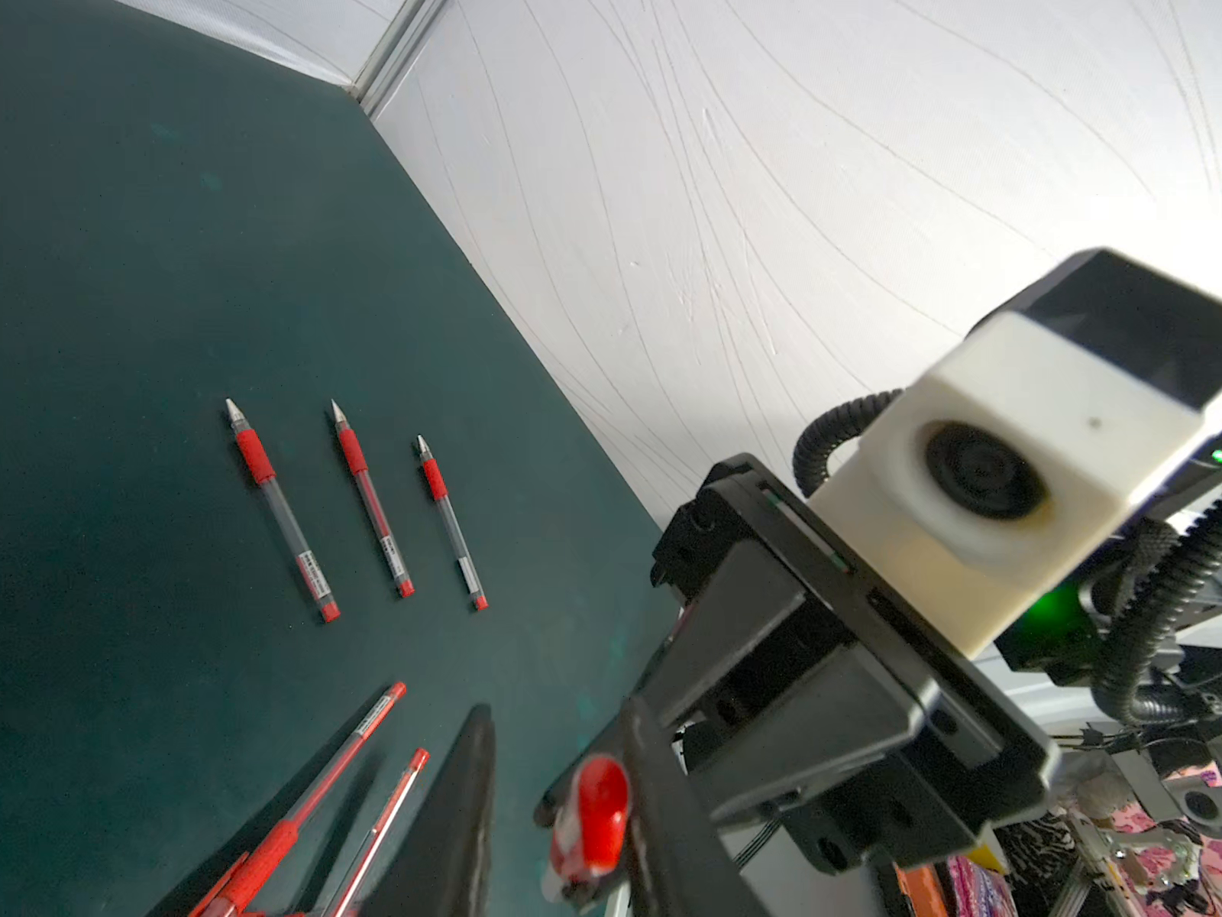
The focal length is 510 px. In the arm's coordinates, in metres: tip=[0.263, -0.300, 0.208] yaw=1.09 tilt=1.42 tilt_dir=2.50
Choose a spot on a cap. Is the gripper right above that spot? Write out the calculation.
Cap: at (589, 818)
Spot straight below the gripper: (162, 915)
Gap right in the image ≈ 0.003 m
Gap up in the image ≈ -0.012 m, after correcting for the viewing angle (in raw pixels, the point is above the landing spot)
Image right, in the arm's axes = (cos(yaw), sin(yaw)) = (cos(1.09), sin(1.09)) = (0.462, 0.887)
Image up, in the arm's axes = (-sin(yaw), cos(yaw)) = (-0.887, 0.462)
Move = gap right × image right + gap up × image up = 0.003 × (0.462, 0.887) + (-0.012) × (-0.887, 0.462) = (0.012, -0.003) m
Target = tip + move = (0.263, -0.300) + (0.012, -0.003) = (0.275, -0.303) m
Length of the move = √(0.012² + (-0.003)²) = 0.012 m
Lined up (within 0.02 m)? 0.012 < 0.02, so yes
